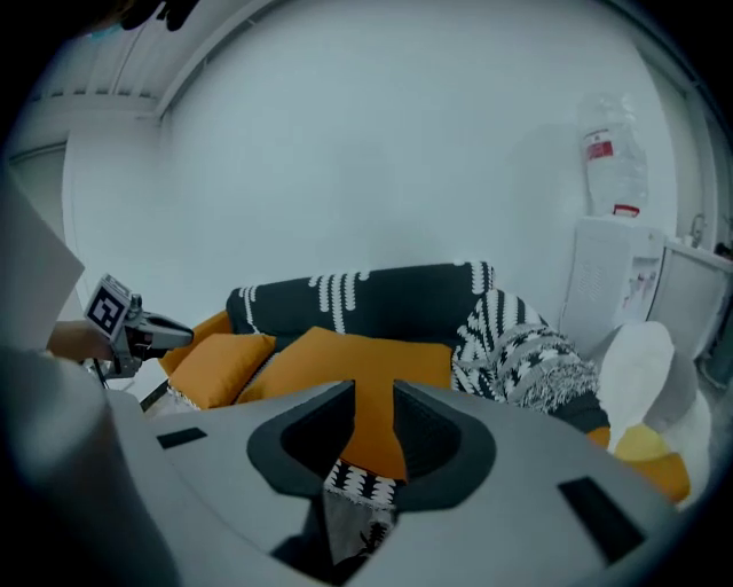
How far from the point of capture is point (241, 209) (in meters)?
0.794

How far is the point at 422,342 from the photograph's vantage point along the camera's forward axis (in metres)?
0.668

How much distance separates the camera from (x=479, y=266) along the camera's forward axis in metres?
0.579

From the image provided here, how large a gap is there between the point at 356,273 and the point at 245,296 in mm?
748

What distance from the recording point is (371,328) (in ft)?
2.376

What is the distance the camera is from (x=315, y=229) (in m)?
0.739

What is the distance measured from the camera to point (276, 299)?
0.856m

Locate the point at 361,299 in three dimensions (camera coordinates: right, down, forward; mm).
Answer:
(-38, 26, 716)

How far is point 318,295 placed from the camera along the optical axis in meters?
0.774

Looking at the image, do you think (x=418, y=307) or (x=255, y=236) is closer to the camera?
(x=418, y=307)

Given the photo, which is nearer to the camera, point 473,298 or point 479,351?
point 479,351

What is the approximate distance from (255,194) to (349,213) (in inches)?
21.89

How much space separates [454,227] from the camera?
1.933 feet

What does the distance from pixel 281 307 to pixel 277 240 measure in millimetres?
352

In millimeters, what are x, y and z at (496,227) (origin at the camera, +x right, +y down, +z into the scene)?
(470, -246, 540)

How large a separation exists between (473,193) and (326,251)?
642 millimetres

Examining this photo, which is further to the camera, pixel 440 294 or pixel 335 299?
pixel 335 299

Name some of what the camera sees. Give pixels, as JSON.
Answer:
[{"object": "large cushion", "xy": [343, 360]}]
